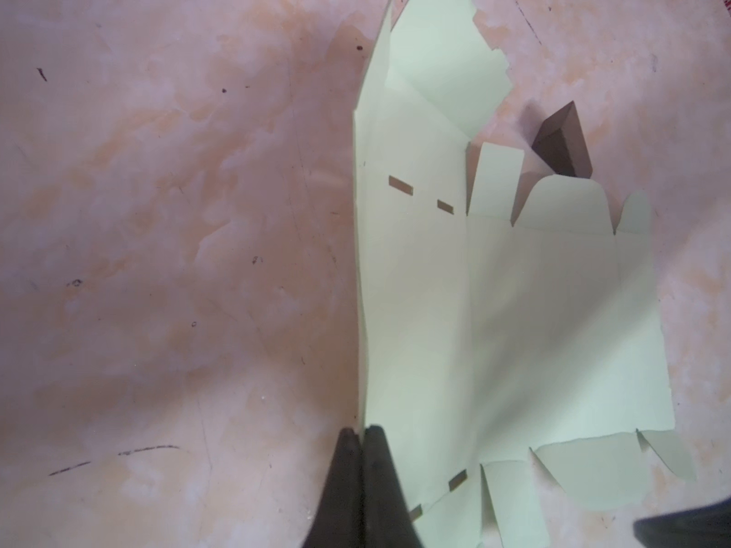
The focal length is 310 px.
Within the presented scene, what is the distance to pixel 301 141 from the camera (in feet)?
0.595

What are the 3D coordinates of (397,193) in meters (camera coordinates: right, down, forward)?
(0.017, -0.039, 0.162)

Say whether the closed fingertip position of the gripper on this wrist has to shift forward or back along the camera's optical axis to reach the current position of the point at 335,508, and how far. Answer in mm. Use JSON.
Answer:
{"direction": "back", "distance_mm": 30}

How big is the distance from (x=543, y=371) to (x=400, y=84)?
195 millimetres

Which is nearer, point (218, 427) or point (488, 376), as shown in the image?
point (218, 427)

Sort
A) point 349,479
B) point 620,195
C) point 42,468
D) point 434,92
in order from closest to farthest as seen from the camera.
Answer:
1. point 349,479
2. point 42,468
3. point 434,92
4. point 620,195

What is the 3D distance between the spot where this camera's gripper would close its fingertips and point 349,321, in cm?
8.6

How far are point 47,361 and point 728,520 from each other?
0.880ft

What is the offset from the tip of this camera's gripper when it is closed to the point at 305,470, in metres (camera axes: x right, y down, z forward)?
(-0.029, 0.044, 0.065)

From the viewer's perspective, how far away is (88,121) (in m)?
0.147

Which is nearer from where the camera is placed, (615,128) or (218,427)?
(218,427)

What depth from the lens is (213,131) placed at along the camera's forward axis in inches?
6.52

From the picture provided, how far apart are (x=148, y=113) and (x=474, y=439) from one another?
24.7 centimetres

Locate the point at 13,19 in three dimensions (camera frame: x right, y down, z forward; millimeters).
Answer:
(-166, -112, 142)

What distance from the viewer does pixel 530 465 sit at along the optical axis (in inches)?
7.98

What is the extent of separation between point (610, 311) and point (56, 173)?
1.163 ft

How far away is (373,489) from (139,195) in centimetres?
16.1

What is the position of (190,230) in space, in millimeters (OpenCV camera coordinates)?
(-89, -21, 156)

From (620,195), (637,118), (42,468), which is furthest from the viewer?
(637,118)

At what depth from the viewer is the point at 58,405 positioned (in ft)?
0.428

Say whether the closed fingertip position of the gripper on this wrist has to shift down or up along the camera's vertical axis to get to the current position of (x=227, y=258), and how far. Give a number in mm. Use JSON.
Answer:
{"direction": "up", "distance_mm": 57}

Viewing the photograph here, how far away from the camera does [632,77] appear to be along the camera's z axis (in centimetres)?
30.2

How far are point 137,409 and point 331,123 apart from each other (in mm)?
174

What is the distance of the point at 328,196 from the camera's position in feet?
0.599

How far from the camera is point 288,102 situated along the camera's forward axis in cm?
18.2

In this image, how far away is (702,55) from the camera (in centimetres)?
35.2
